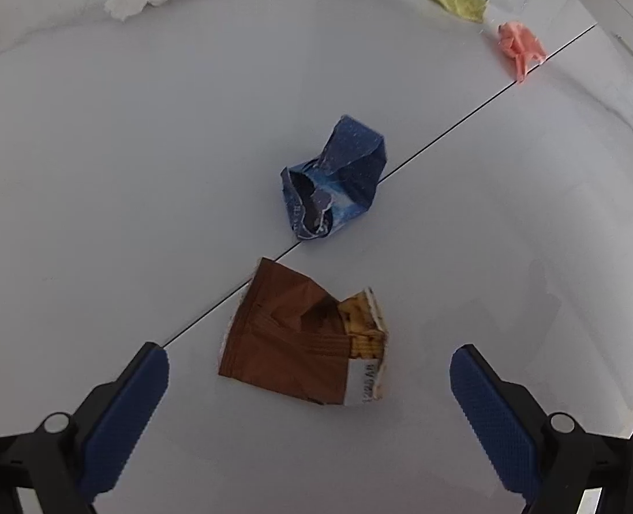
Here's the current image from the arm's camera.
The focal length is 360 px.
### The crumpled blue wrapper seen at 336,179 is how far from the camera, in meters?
Around 0.151 m.

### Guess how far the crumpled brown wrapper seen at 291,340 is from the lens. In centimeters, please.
Close to 13.1 cm.

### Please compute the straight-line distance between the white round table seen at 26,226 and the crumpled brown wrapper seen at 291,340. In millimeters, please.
The distance is about 151 mm.

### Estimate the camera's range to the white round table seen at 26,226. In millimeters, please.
The white round table seen at 26,226 sits about 141 mm away.

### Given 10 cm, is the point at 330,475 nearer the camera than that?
No.

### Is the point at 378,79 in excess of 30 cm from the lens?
No.

